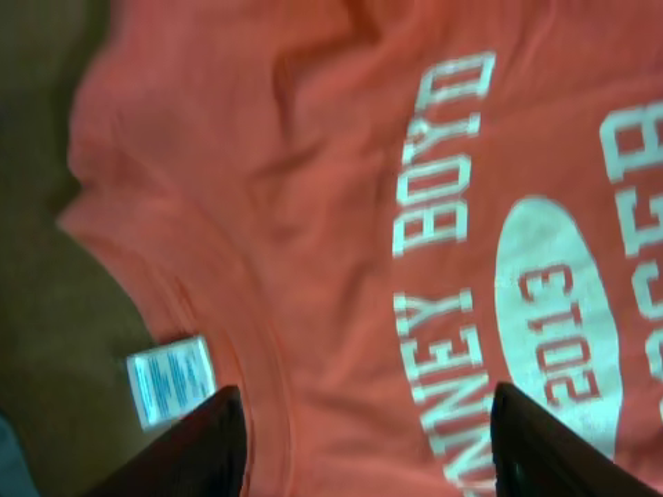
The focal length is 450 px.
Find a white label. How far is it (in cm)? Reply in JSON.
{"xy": [171, 380], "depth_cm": 23.0}
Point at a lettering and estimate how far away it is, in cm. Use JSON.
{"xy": [464, 170], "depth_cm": 23.0}
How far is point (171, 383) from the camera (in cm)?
23.0
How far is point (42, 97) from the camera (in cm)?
22.0
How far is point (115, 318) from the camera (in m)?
0.229
